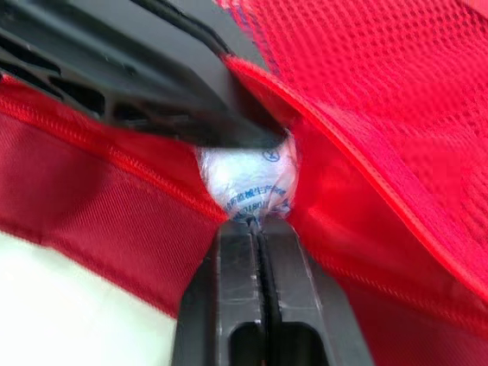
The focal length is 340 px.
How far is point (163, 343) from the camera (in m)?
0.100
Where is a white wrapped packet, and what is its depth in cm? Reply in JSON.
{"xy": [250, 182], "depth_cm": 9.1}
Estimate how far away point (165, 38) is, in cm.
7.3
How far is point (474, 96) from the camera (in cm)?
12.0
